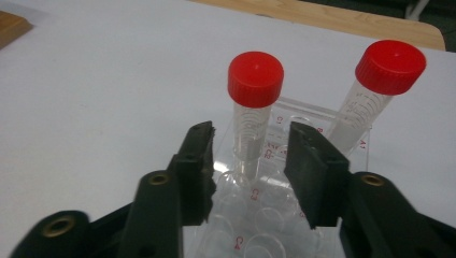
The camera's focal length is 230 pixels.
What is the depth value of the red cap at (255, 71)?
8.5cm.

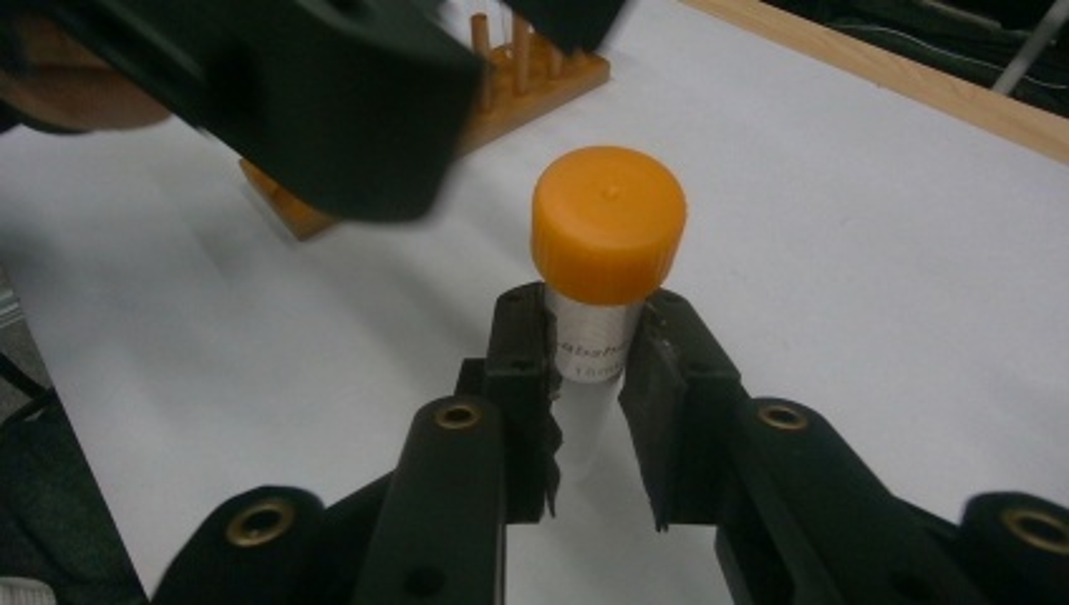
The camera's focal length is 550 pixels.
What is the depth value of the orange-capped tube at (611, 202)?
5.7cm.

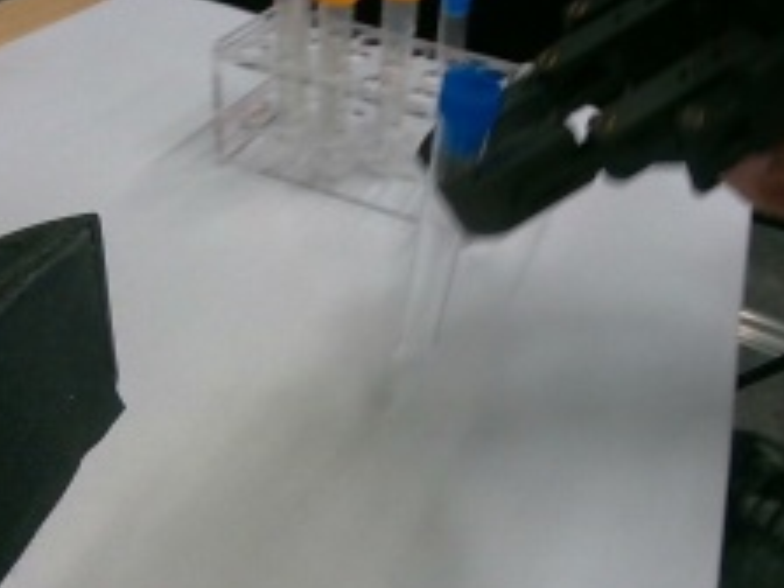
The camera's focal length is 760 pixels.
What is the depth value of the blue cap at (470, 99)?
19.3cm.

